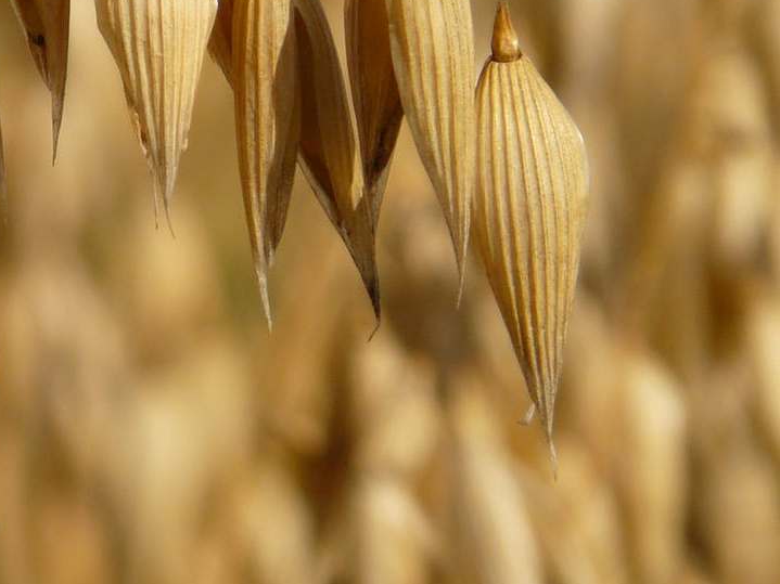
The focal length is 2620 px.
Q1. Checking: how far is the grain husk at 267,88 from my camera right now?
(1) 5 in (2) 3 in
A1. 1

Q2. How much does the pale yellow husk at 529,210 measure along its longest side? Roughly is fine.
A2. 1 in

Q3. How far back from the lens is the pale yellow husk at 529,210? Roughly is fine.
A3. 6 in

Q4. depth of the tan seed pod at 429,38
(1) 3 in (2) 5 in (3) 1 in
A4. 2

